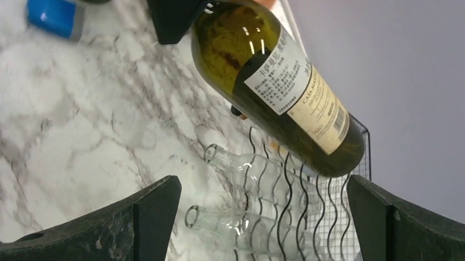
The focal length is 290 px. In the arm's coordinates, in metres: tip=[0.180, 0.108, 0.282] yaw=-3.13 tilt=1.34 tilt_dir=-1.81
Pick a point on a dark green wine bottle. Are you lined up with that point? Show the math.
Dark green wine bottle: at (252, 62)
Where the gripper would land if lowered straight down: (97, 219)
Gap right in the image ~ 0.010 m
Gap up in the image ~ 0.091 m
Image right, in the arm's axes = (cos(yaw), sin(yaw)) = (cos(-3.13), sin(-3.13)) = (-1.000, -0.012)
Image up, in the arm's axes = (-sin(yaw), cos(yaw)) = (0.012, -1.000)
Move = gap right * image right + gap up * image up = 0.010 * (-1.000, -0.012) + 0.091 * (0.012, -1.000) = (-0.009, -0.091) m
New position = tip + move = (0.180, 0.108) + (-0.009, -0.091) = (0.171, 0.017) m
Distance to move = sqrt((-0.009)**2 + (-0.091)**2) = 0.091 m
Lined up (within 0.02 m)? 0.091 >= 0.02, so no
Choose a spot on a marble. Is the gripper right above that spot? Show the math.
Marble: at (111, 115)
Where the gripper would land if lowered straight down: (97, 219)
Gap right in the image ~ -0.009 m (measured parallel to the ground, though from here the point appears right of the landing spot)
Gap up in the image ~ 0.129 m
Image right, in the arm's axes = (cos(yaw), sin(yaw)) = (cos(-3.13), sin(-3.13)) = (-1.000, -0.012)
Image up, in the arm's axes = (-sin(yaw), cos(yaw)) = (0.012, -1.000)
Move = gap right * image right + gap up * image up = -0.009 * (-1.000, -0.012) + 0.129 * (0.012, -1.000) = (0.011, -0.129) m
New position = tip + move = (0.180, 0.108) + (0.011, -0.129) = (0.191, -0.021) m
Distance to move = sqrt(0.011**2 + (-0.129)**2) = 0.129 m
Lined up (within 0.02 m)? 0.129 >= 0.02, so no
